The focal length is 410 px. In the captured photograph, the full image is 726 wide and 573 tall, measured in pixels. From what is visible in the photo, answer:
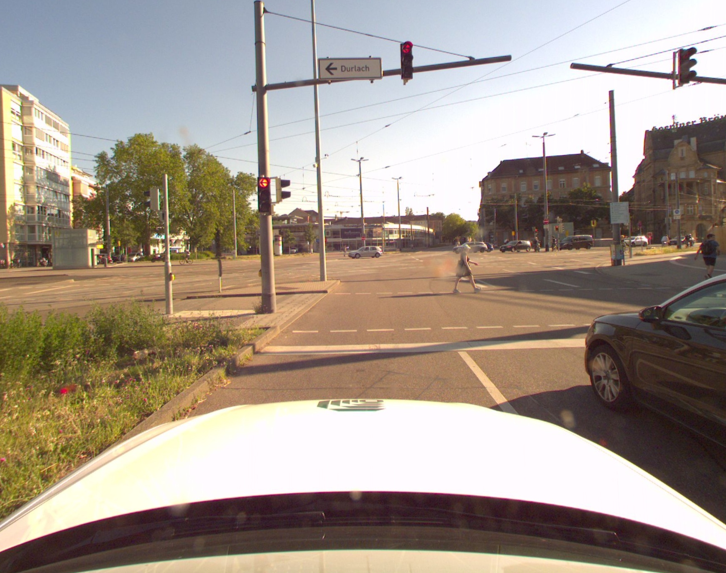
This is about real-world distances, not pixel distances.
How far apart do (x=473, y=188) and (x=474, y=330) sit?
2567 centimetres

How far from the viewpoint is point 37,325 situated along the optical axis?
4.97 meters

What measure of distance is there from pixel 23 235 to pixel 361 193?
1844 inches

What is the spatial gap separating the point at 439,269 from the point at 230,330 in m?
18.9

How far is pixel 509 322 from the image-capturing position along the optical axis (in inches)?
326

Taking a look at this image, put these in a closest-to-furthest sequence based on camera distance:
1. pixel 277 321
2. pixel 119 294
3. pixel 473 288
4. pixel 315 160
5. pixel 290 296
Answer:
pixel 277 321 < pixel 290 296 < pixel 473 288 < pixel 119 294 < pixel 315 160

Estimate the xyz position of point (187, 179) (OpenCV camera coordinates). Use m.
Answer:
(-31.08, -18.53, 68.57)

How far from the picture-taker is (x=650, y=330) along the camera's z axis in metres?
3.41

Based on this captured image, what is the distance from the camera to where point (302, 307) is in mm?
10191

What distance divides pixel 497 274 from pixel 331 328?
15.0m

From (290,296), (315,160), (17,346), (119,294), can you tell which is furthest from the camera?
(315,160)

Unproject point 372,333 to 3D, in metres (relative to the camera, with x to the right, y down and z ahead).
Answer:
(0.15, 0.80, 7.26)

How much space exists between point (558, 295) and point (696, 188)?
9005 cm

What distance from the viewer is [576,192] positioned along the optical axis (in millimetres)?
77764

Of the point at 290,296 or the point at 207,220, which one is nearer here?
the point at 290,296

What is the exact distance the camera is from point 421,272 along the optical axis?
22.3 m

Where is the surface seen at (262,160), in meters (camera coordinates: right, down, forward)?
(-2.37, -2.92, 9.15)

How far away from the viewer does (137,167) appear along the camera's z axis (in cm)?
5985

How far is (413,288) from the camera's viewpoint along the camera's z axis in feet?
48.6

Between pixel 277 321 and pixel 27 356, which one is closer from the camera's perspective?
pixel 27 356

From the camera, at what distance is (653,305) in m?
3.28

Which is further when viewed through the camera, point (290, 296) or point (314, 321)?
point (290, 296)

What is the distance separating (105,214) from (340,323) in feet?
208
